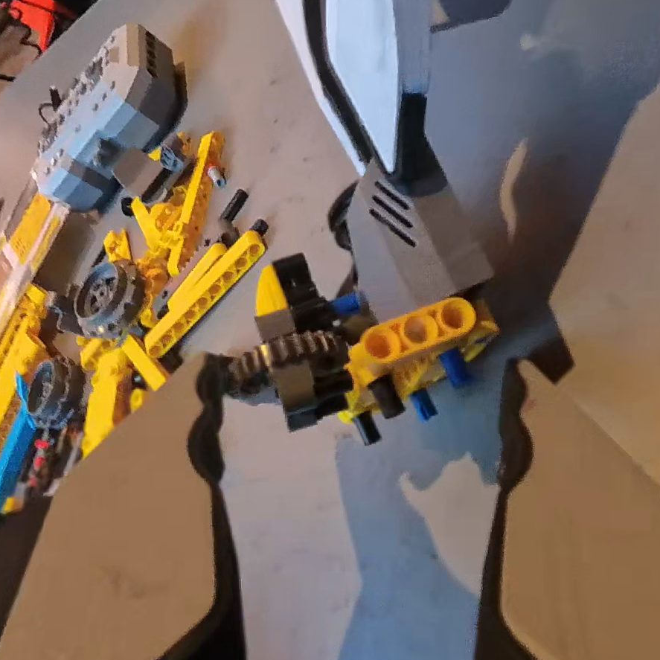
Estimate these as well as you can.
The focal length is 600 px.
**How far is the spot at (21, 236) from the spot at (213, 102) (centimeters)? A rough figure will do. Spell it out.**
Twenty-four centimetres

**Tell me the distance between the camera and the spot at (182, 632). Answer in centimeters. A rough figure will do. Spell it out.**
Seven centimetres

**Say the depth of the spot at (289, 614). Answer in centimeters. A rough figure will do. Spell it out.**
Seventeen centimetres

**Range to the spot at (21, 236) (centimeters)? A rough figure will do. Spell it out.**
Forty-eight centimetres

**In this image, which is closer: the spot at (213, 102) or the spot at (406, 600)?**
The spot at (406, 600)

